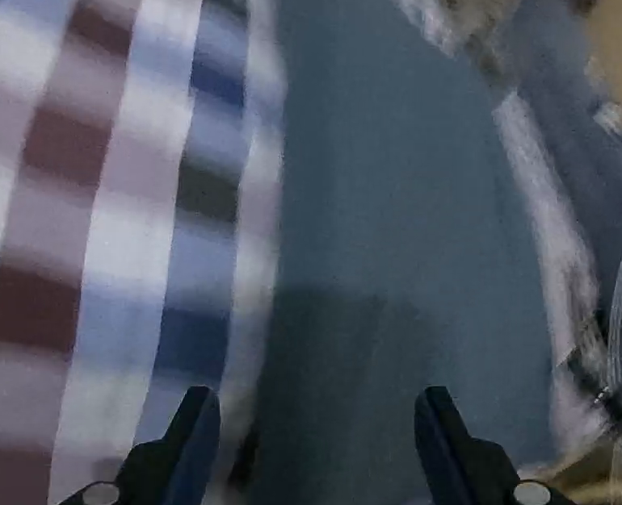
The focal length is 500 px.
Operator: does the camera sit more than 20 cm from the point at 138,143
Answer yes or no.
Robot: No
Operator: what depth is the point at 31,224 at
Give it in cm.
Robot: ~12.3 cm
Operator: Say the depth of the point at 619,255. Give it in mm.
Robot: ~653 mm
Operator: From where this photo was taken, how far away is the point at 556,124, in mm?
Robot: ~794 mm
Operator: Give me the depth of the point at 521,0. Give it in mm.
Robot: ~967 mm
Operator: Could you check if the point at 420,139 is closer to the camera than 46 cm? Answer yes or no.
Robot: Yes
